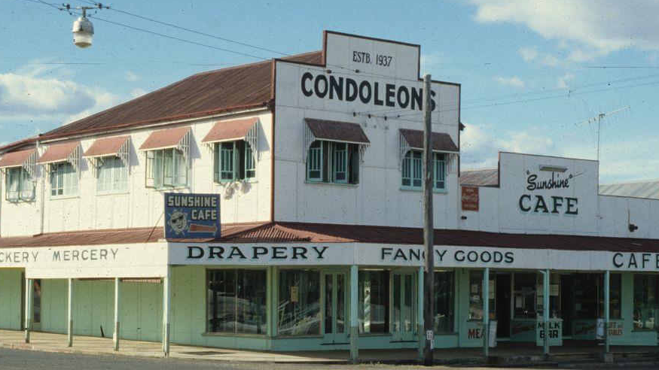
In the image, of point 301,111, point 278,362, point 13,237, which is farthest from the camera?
point 13,237

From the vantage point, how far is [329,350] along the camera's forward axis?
3027 centimetres

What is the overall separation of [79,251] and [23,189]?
33.6 ft

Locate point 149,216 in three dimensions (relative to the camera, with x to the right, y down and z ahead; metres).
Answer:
(-5.73, 1.00, 34.50)

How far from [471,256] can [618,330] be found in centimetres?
974

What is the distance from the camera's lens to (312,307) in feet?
99.6

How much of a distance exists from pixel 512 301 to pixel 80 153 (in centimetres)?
1579

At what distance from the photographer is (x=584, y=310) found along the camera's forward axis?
121 ft

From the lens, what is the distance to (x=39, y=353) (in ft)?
94.4

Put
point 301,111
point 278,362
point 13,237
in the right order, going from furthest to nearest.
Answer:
point 13,237 > point 301,111 > point 278,362

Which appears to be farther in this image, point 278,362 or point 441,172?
point 441,172

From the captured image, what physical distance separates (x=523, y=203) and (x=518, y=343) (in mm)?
4723

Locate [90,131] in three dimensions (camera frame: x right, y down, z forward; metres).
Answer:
(-8.29, -1.84, 37.58)

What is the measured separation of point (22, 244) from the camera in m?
37.2

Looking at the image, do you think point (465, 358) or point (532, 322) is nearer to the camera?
point (465, 358)

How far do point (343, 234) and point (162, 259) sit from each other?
16.8ft

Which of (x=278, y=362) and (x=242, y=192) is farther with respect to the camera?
(x=242, y=192)

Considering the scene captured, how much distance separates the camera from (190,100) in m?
36.4

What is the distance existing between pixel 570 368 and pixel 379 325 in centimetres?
585

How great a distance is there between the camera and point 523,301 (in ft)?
118

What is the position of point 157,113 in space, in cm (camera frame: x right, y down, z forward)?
(-574, -241, 3619)

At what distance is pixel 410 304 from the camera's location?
32419 millimetres

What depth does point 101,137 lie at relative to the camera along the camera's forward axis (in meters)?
37.2
